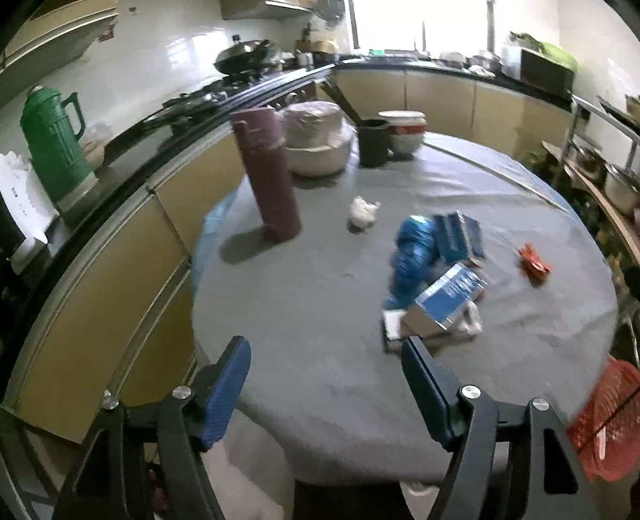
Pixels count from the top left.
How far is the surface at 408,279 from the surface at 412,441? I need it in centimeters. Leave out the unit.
19.1

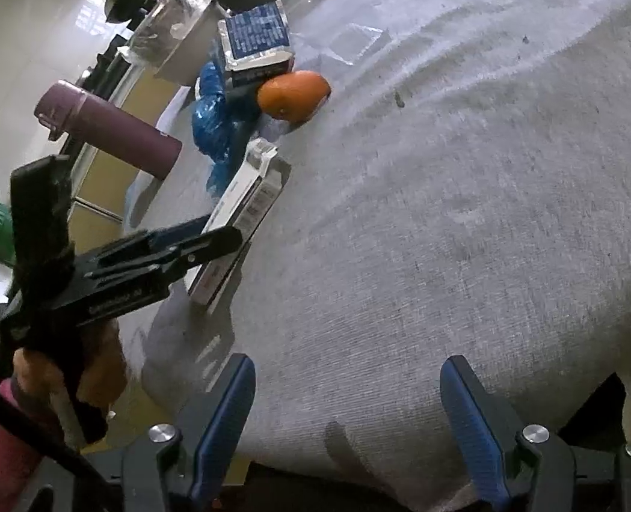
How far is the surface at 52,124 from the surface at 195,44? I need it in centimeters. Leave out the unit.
25.9

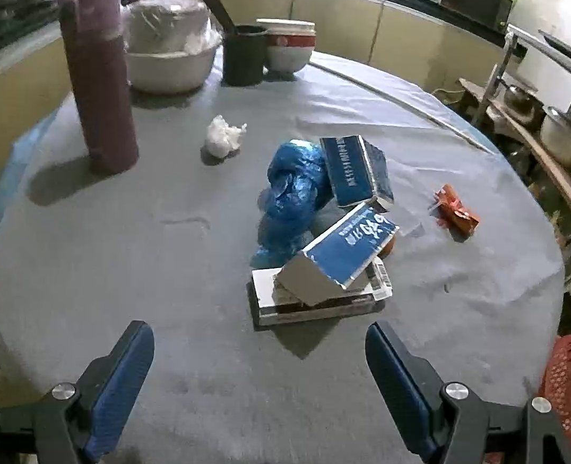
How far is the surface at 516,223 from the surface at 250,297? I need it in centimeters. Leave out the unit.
41.8

